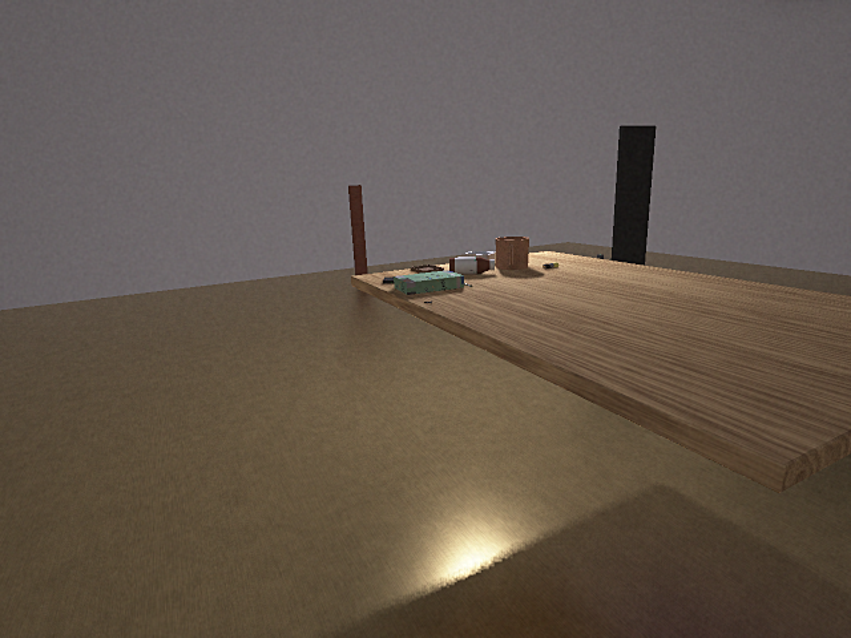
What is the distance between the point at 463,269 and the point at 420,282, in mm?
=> 231 mm
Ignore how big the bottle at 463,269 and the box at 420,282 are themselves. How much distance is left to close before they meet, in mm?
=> 70 mm
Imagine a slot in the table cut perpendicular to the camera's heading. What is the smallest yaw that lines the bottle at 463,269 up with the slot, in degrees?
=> 3 deg
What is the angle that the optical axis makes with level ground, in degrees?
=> 16 deg
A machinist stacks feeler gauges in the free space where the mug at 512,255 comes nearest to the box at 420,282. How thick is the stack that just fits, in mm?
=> 210 mm
